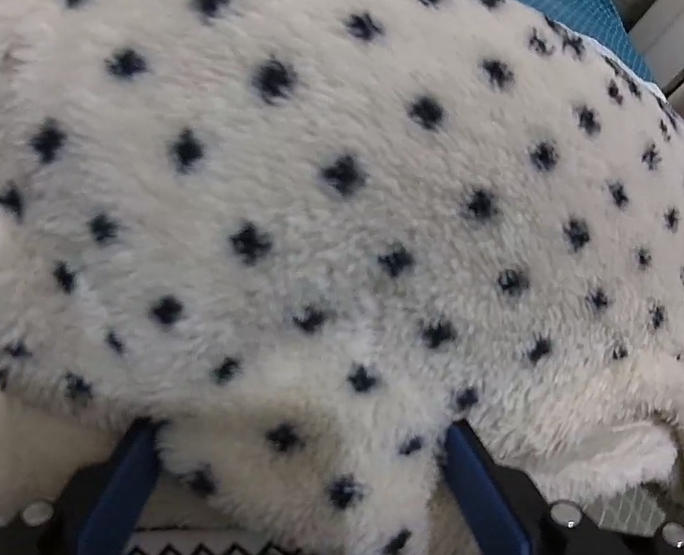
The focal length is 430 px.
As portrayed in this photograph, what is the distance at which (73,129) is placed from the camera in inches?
2.89

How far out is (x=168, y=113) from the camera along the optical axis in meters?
0.08

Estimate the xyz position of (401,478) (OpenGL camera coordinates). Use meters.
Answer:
(0.016, -0.051, -0.101)

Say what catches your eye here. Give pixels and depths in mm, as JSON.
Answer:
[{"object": "fleece", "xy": [294, 197], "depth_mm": 89}]

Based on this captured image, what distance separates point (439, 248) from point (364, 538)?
76mm

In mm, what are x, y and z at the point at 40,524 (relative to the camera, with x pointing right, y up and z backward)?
(-52, -42, -51)

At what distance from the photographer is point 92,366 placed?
0.281ft

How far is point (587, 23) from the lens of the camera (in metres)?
0.47

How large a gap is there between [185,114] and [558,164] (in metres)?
0.09

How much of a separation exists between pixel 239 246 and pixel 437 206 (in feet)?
0.15

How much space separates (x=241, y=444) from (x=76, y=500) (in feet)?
0.14

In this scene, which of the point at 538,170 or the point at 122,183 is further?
the point at 538,170

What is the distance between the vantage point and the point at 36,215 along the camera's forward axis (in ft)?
0.25

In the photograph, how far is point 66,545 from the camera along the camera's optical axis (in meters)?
0.05

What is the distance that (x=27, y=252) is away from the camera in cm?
7.8

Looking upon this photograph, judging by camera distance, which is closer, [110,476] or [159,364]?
[110,476]

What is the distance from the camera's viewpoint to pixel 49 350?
81 mm
